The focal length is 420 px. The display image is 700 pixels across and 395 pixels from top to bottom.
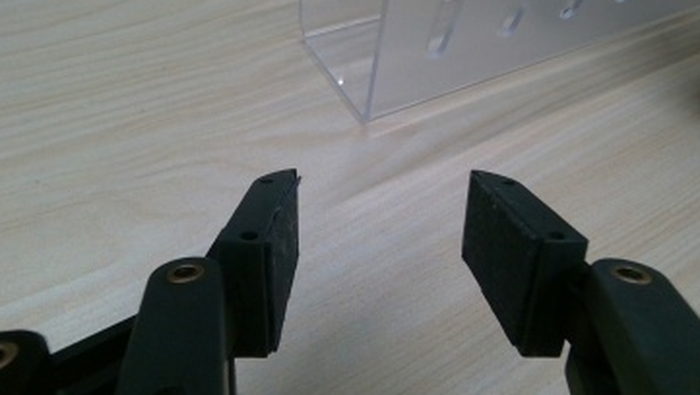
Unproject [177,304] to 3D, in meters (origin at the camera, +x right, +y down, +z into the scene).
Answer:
(-0.026, 0.016, 0.063)

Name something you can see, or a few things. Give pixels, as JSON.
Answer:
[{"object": "clear plastic rack", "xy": [485, 31]}]

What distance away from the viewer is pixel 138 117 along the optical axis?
0.568 feet

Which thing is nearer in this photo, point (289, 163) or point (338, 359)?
point (338, 359)

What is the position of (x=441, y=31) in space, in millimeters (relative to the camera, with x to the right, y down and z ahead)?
(34, -63, 159)

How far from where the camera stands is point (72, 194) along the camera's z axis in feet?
0.49

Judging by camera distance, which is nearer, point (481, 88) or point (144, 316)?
point (144, 316)

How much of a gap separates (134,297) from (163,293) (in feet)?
0.26

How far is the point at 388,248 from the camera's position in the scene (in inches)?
5.92

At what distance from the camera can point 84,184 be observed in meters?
0.15

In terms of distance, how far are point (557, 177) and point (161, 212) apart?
0.16m

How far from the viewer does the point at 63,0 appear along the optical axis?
21.0cm

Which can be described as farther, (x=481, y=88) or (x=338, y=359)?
(x=481, y=88)

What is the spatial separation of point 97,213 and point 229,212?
45 mm

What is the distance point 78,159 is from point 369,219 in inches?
4.42

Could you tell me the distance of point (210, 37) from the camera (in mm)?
206

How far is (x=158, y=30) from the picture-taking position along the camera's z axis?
20.5cm

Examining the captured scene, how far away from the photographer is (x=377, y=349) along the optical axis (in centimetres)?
13.0
